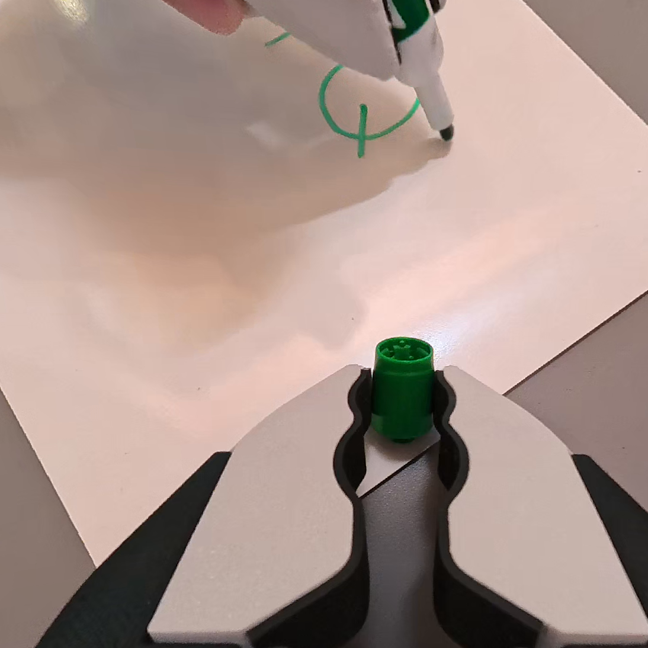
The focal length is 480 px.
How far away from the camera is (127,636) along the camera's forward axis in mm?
62

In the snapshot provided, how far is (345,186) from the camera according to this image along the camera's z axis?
0.581 feet

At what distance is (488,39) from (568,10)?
0.121ft

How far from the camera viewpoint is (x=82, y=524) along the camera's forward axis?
14.2 cm

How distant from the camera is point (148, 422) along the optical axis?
0.152m

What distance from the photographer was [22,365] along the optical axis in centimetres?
16.5

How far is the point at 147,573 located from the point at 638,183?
187mm

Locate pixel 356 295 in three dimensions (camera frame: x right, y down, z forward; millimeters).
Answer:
(12, -8, 160)

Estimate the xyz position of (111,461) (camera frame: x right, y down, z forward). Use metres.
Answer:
(-0.061, 0.043, 0.148)

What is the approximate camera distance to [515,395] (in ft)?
0.460

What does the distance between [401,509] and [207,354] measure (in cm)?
7.7

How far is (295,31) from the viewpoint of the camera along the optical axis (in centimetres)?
13.8

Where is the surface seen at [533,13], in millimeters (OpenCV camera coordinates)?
(85, -119, 200)

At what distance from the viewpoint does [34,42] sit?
21.8 centimetres

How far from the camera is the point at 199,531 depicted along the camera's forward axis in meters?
0.078
